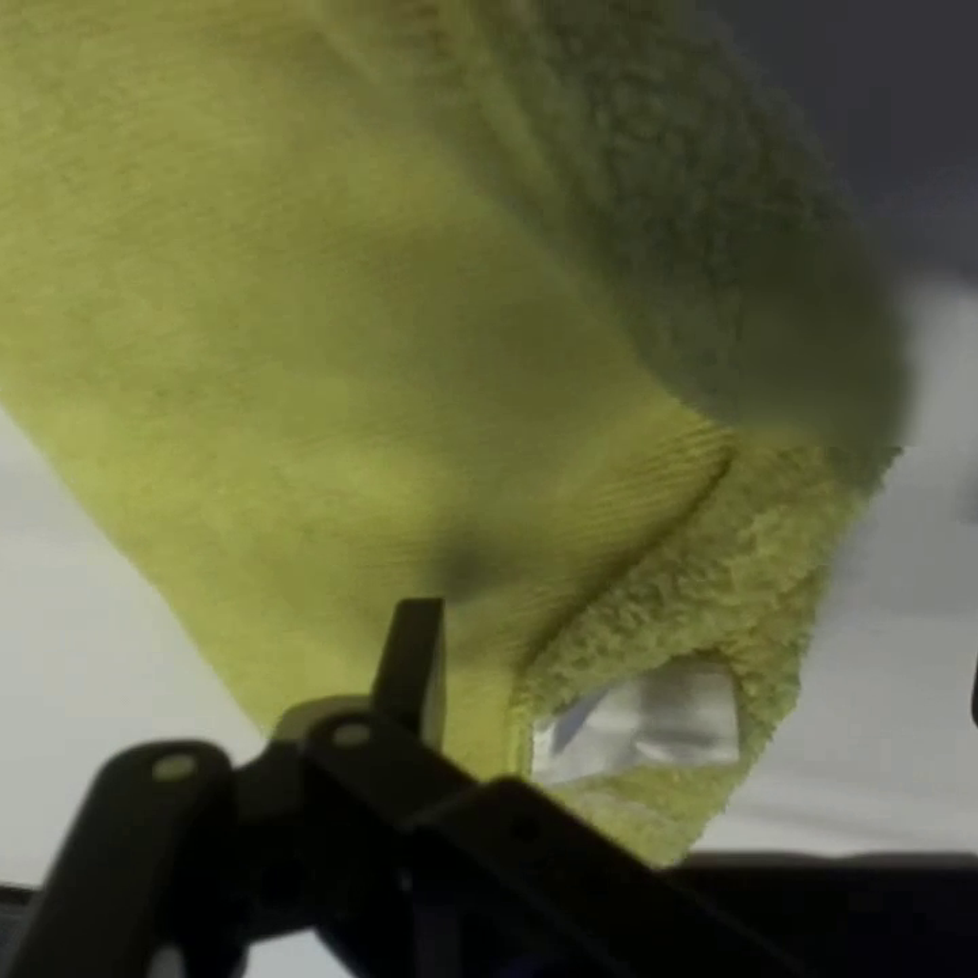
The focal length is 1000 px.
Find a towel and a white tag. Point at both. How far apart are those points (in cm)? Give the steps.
Towel: at (224, 340), depth ≈ 15.5 cm
White tag: at (651, 720), depth ≈ 17.3 cm
Difference across the image ≈ 9.3 cm
Depth difference = 17.3 - 15.5 = 1.8 cm
Straight-line distance = √(difference across the image² + depth difference²) = √(9.3² + 1.8²) = 9.5 cm
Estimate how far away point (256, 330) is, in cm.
15.4
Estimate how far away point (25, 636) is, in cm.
22.3
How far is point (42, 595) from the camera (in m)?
0.213
